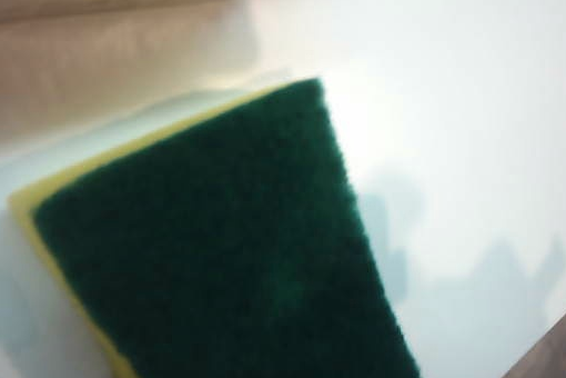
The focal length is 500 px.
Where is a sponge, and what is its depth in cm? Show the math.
Location: (235, 299)
Edges: (115, 360), (373, 259)
Apparent size = sqrt((373 - 115)^2 + (360 - 259)^2) = 277 px
Real size ≈ 6.8 cm
Distance = focal length * real size / apparent size = 500 * 6.8 / 277 = 12.3 cm
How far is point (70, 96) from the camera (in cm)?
11.4
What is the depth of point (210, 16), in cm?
13.3
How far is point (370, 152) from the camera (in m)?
0.17
